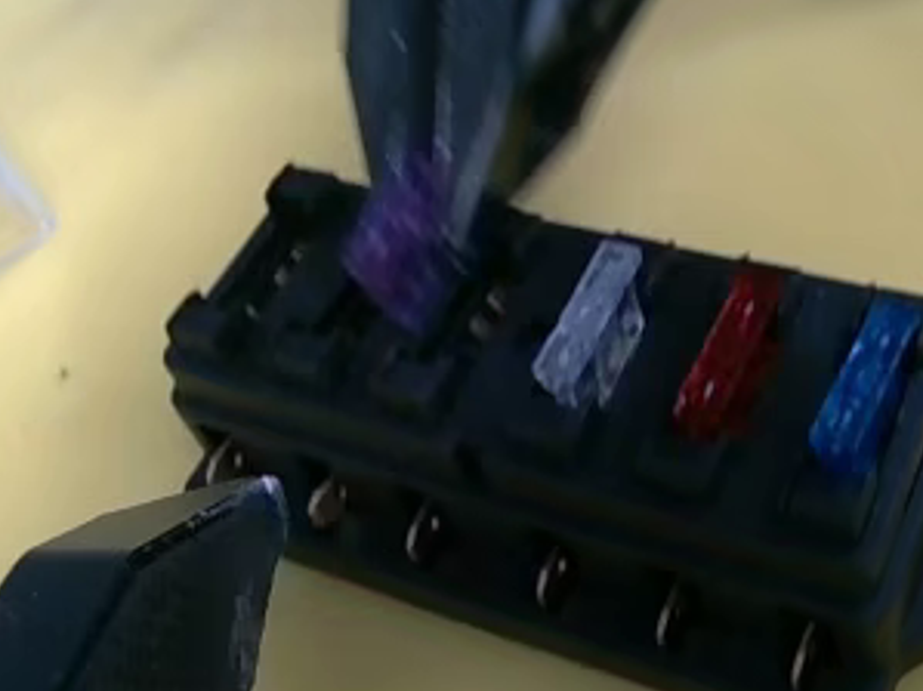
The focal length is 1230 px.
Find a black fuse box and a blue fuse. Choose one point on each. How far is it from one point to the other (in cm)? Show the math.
Black fuse box: at (770, 590), depth: about 12.8 cm
Blue fuse: at (850, 424), depth: about 12.6 cm
Offset across the image: about 1.9 cm
Depth offset = 12.8 - 12.6 = 0.2 cm
Total distance = sqrt(offset across the image^2 + depth offset^2) = sqrt(1.9^2 + 0.2^2) = 1.9 cm
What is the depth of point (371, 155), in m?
0.13
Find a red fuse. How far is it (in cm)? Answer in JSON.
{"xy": [720, 390], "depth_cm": 13.1}
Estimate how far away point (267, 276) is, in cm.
15.6
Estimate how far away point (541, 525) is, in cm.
13.9
